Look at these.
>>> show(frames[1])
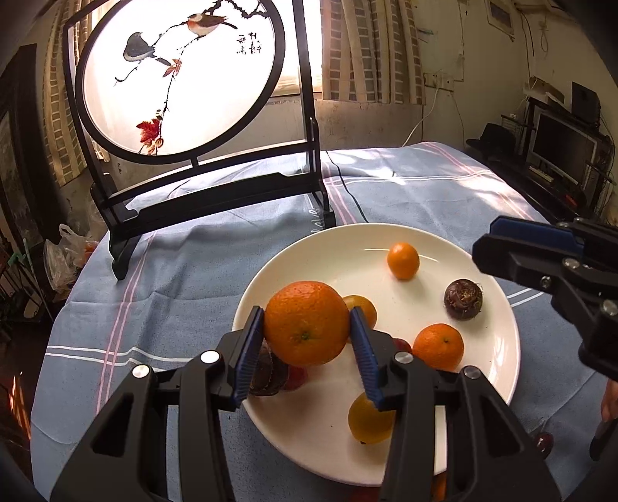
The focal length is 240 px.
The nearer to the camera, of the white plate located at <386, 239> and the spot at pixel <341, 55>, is the white plate located at <386, 239>.
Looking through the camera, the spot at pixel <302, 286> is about 4.6 inches away.
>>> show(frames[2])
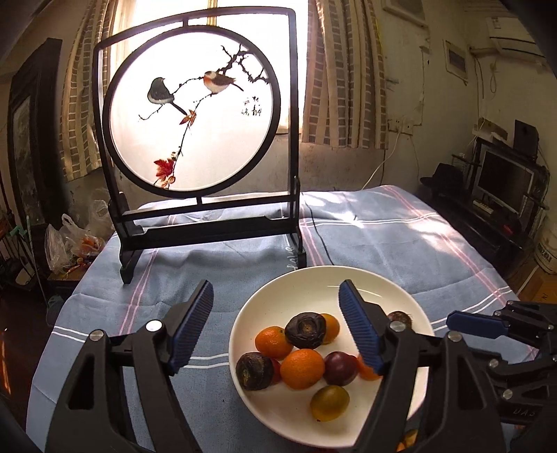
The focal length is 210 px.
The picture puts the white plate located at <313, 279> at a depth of 12.3 inches.
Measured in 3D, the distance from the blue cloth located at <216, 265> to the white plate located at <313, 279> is 7.0 inches.
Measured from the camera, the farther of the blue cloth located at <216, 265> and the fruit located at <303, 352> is the blue cloth.
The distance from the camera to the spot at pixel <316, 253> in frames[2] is 16.0 inches.
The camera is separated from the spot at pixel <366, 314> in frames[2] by 3.3 inches.
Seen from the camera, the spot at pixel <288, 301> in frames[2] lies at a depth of 11.4 inches.
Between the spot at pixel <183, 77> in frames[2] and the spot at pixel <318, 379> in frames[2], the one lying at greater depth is the spot at pixel <183, 77> in frames[2].
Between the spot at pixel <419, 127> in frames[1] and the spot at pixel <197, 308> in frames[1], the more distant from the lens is the spot at pixel <419, 127> in frames[1].
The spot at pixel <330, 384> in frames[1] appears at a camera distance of 6.6 inches.
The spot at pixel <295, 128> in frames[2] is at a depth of 12.6 inches.
